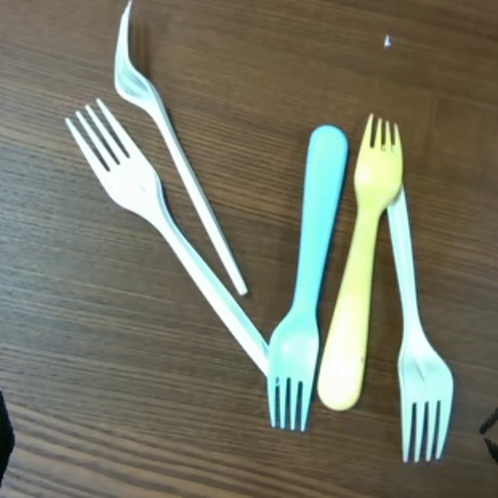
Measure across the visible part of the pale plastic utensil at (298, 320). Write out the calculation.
True size ≈ 15.9 cm
Edges: (282, 428), (327, 126)
Apparent size = √((327 - 282)² + (428 - 126)²) = 305 px
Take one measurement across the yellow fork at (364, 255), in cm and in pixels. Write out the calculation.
True size ≈ 15.9 cm
Edges: (337, 409), (388, 122)
Apparent size = √((388 - 337)² + (409 - 122)²) = 291 px
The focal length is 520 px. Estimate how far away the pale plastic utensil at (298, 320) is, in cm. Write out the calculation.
Distance = focal length × true size / apparent size = 520 × 15.9 / 305 = 27.1 cm
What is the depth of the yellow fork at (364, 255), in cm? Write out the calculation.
Distance = focal length × true size / apparent size = 520 × 15.9 / 291 = 28.4 cm
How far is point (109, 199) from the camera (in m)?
0.271
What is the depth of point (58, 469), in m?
0.241
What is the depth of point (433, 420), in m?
0.260
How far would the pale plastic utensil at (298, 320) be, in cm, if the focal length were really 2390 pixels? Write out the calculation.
Distance = focal length × true size / apparent size = 2390 × 15.9 / 305 = 124.6 cm
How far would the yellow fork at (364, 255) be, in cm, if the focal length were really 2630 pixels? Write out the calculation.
Distance = focal length × true size / apparent size = 2630 × 15.9 / 291 = 143.7 cm
